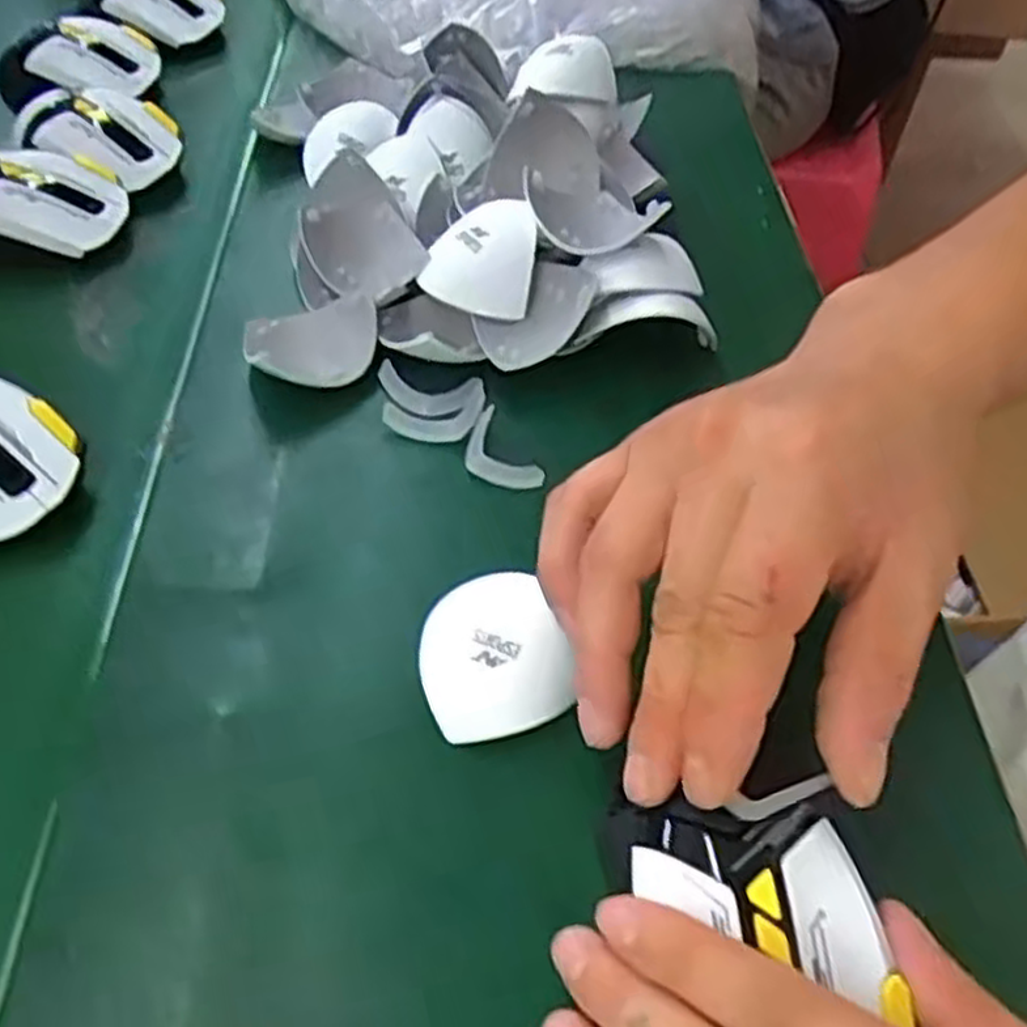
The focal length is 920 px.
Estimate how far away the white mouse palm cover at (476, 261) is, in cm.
42.4
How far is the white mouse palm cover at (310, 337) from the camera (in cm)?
41.7
